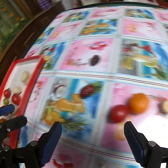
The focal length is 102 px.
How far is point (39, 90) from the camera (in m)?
0.244
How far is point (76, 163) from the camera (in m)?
0.155
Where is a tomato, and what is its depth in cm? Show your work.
Location: (118, 113)
Endpoints: (109, 118), (129, 108)
Size in the image = √((129 − 109)² + (118 − 108)²) = 22 px
Actual size ≈ 3.4 cm
Depth = focal length × actual size / size in the image = 102 × 3.4 / 22 = 15.8 cm
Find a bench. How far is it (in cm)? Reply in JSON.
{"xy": [143, 57], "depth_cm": 19.9}
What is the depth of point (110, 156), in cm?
14.7
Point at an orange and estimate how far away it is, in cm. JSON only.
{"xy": [139, 103], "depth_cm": 13.9}
